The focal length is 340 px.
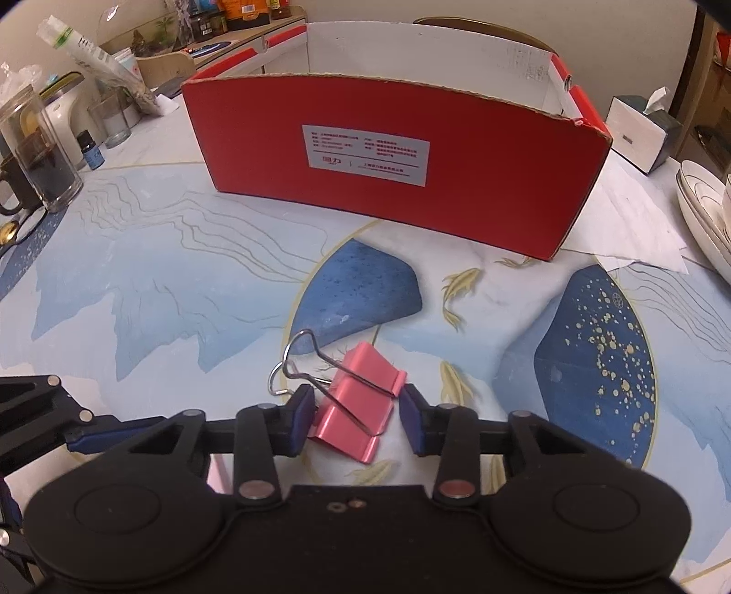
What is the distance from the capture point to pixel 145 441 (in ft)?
0.224

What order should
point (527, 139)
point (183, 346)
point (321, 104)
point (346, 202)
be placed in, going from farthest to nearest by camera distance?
point (346, 202), point (183, 346), point (321, 104), point (527, 139)

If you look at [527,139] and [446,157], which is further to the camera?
[446,157]

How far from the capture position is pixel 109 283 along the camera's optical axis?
8.83 inches

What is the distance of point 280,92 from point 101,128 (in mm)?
416

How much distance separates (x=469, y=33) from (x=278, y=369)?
0.359 meters

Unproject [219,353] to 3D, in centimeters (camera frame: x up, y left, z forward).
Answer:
(-2.4, 8.2, 18.9)

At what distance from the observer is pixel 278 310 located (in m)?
0.204

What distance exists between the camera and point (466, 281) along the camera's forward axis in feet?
0.691

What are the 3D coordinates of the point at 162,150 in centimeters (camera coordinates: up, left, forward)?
(20.2, 24.4, 33.9)

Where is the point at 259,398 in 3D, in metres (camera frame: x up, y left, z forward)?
(-0.046, 0.053, 0.174)

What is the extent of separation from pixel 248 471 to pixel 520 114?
184 mm

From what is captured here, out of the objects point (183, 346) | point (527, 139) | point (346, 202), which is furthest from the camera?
point (346, 202)

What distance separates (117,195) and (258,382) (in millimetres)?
296

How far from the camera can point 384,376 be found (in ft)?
0.508

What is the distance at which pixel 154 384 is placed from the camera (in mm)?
179

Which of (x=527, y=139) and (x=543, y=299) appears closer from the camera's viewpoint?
(x=527, y=139)

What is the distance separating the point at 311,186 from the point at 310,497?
22.1 cm

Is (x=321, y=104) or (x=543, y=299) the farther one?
(x=543, y=299)

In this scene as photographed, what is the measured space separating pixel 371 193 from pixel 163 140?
0.327 metres

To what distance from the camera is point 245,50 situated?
8.71 inches

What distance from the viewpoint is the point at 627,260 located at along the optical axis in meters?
0.217

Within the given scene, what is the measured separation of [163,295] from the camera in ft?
0.702
